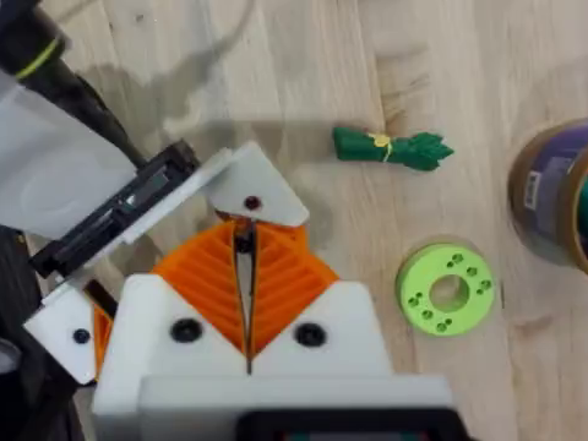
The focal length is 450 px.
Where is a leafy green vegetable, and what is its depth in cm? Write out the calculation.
Pixel: (391, 147)
Endpoints: (335, 146), (452, 153)
Size in the image = √((452 - 335)² + (153 - 146)²) = 117 px
Real size ≈ 10.0 cm
Distance from the camera = focal length × real size / size in the image = 450 × 10.0 / 117 = 38.5 cm
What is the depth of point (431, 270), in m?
0.416
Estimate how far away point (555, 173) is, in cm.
35.3
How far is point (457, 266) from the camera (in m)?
0.415
